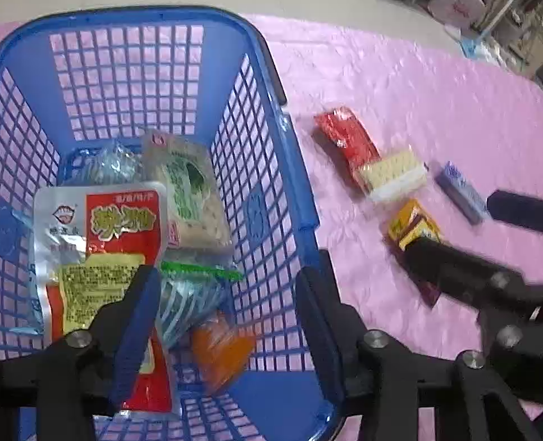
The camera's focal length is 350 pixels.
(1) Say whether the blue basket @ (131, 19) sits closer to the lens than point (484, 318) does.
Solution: no
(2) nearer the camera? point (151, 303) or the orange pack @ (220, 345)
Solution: point (151, 303)
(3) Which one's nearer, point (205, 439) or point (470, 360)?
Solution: point (470, 360)
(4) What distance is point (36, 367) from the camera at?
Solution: 6.6 centimetres
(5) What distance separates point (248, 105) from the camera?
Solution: 20.5 centimetres
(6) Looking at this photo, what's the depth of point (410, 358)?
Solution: 7.8 centimetres
